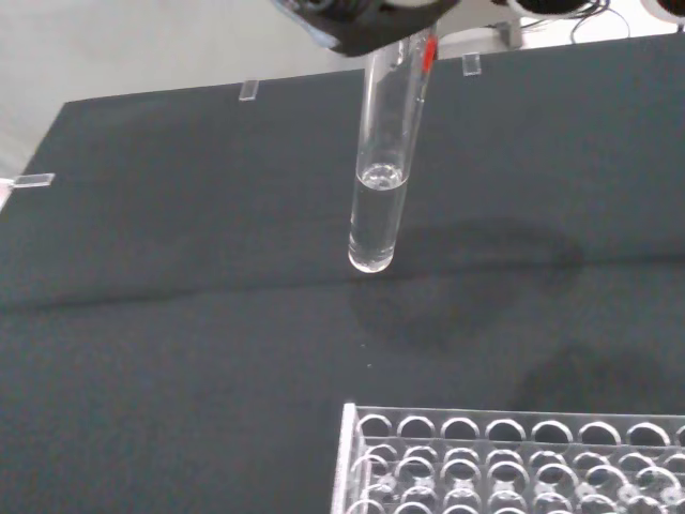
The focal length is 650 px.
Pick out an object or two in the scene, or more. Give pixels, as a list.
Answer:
- test tube (382,181)

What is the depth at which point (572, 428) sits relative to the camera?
36.1 centimetres

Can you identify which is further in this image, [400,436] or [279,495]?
[279,495]

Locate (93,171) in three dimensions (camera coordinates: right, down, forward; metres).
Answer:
(-0.267, -0.091, 0.697)

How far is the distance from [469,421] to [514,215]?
24.3 cm

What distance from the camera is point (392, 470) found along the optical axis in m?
0.391

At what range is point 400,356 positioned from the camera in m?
0.479

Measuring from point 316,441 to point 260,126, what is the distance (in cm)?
38.7

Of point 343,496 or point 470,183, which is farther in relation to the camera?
point 470,183

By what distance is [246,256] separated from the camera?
575mm

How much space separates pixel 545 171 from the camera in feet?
1.958

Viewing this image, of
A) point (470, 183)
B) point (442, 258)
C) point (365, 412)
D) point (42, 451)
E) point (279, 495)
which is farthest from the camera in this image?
point (470, 183)

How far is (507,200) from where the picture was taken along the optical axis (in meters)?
0.577

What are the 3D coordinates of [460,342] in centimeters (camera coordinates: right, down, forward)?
(8.5, 6.2, 48.0)

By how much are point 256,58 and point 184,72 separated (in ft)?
0.531

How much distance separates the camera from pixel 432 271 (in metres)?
0.532

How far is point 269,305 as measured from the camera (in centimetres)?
53.1

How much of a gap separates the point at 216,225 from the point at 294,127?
0.158m
